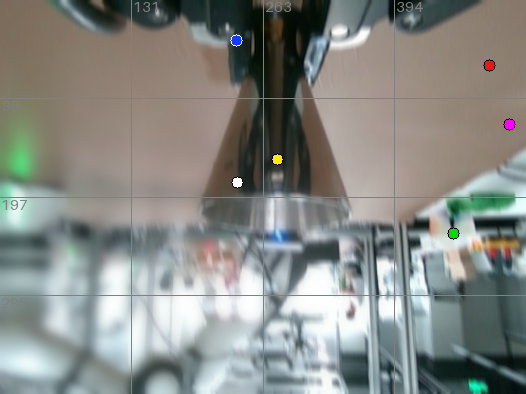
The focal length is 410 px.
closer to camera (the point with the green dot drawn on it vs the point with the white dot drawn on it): point with the white dot drawn on it
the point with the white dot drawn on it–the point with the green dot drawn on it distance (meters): 1.419
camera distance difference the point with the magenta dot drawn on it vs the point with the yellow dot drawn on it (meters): 0.491
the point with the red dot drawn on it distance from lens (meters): 0.430
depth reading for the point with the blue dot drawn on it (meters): 0.128
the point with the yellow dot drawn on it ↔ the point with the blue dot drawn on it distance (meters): 0.046
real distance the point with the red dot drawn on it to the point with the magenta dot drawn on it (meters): 0.210
